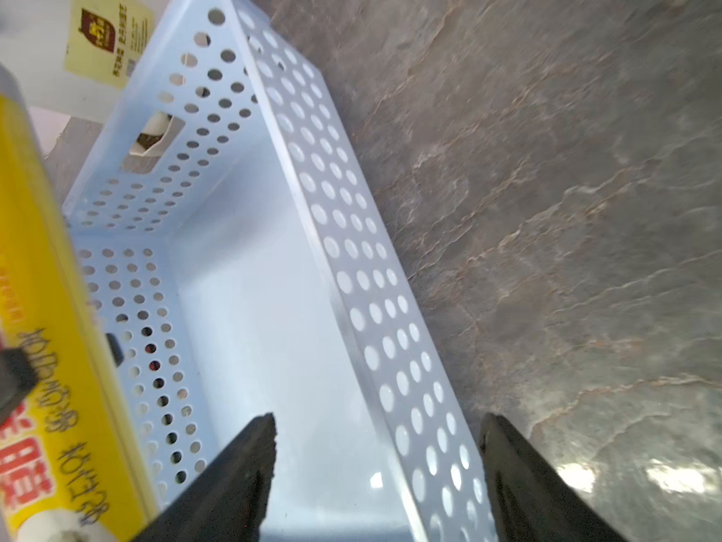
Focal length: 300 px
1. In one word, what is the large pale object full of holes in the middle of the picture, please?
Basket
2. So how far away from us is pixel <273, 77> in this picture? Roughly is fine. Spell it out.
Six inches.
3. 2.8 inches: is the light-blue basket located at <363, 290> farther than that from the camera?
Yes.
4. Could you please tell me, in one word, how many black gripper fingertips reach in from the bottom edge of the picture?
Two
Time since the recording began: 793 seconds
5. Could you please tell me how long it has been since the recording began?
793 seconds
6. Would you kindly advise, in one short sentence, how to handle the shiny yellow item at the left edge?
Please grip it gently but firmly, as its glossy surface may be slippery.
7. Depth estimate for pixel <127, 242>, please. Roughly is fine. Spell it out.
Eleven inches.
